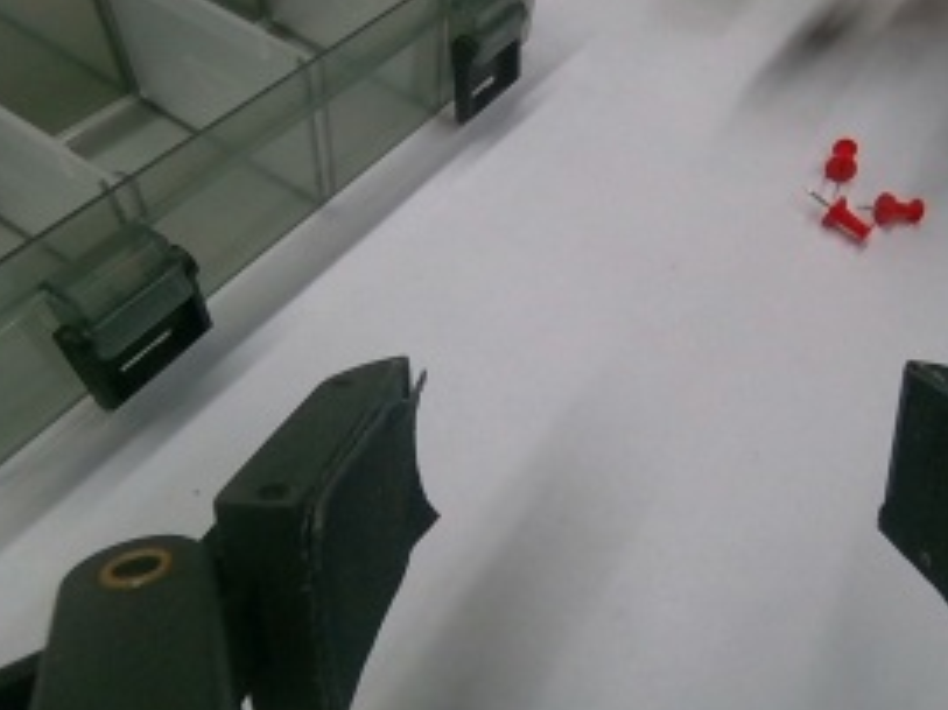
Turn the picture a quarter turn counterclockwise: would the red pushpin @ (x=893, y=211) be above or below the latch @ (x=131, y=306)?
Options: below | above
above
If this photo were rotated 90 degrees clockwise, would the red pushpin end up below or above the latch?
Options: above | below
below
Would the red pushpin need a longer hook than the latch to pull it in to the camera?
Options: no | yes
yes
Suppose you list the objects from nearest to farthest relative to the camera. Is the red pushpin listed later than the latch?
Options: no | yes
yes
